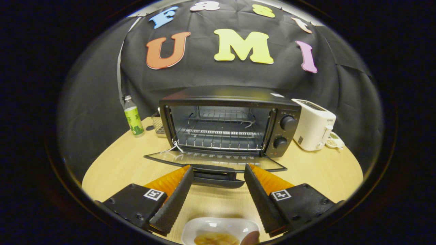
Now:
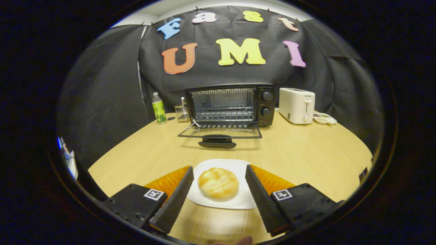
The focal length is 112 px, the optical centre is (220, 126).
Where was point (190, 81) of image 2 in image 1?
[175, 79]
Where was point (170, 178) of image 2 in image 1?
on the gripper
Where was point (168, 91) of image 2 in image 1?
[149, 90]
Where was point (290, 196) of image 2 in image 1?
on the gripper
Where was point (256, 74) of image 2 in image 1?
[260, 75]
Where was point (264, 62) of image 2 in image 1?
[272, 61]
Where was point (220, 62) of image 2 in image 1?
[216, 57]
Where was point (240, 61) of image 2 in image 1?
[242, 57]
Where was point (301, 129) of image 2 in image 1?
[312, 156]
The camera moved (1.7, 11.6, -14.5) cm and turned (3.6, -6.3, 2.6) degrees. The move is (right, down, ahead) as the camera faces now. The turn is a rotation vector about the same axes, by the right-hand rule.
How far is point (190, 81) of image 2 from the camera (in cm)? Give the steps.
Match in image 1: (175, 79)
Lens distortion: too large to triangulate
Estimated depth ~ 71.7 cm
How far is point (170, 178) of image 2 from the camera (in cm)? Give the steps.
Match in image 1: it moves with the camera, so can't triangulate
Estimated depth ~ 10.1 cm
